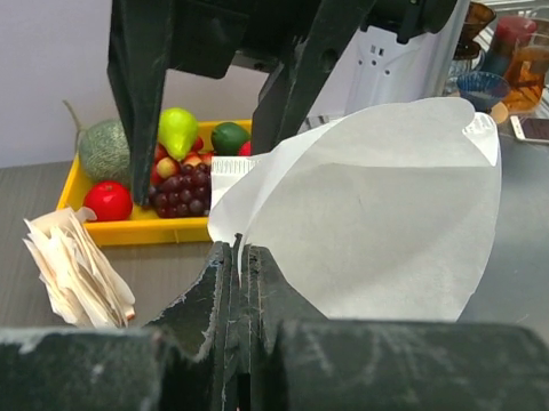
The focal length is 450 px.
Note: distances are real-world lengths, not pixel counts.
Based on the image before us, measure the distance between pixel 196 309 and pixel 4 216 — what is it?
80.2 cm

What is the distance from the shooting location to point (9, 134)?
82.4 centimetres

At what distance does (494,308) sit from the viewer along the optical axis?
2.079 ft

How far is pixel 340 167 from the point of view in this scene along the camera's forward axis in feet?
0.48

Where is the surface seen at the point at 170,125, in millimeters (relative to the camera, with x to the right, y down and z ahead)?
(-167, -130, 713)

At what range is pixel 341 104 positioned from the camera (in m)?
0.92

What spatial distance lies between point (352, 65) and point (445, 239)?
0.77 m

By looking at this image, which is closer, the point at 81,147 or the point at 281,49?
the point at 281,49

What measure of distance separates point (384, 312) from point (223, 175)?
0.266ft

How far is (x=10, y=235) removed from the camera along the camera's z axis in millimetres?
720

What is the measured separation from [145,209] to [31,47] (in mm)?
330

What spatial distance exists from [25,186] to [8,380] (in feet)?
2.91

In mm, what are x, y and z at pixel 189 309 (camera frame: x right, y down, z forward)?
(-17, 21, 88)

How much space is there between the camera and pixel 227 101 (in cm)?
85.9

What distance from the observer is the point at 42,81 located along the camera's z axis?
76.1 centimetres

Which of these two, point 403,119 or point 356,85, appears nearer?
point 403,119

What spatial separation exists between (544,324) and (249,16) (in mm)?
614

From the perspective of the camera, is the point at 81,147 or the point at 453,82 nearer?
the point at 81,147

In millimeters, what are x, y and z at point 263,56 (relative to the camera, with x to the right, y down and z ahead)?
(-5, -72, 216)

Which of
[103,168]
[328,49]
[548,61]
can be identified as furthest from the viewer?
[548,61]

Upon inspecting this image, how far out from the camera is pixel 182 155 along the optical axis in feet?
2.35

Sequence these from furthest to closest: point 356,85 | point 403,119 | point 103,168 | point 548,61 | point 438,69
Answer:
1. point 548,61
2. point 438,69
3. point 103,168
4. point 356,85
5. point 403,119

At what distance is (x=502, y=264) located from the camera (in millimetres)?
684
